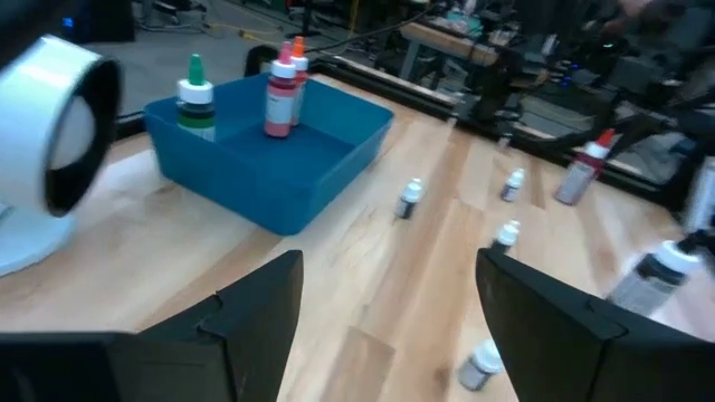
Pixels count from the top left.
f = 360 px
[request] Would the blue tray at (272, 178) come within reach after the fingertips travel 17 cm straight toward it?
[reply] no
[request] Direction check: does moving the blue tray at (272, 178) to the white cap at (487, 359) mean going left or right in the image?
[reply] right
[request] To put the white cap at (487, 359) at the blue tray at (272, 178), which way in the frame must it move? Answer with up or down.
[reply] up
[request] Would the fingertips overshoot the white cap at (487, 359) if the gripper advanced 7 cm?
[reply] no
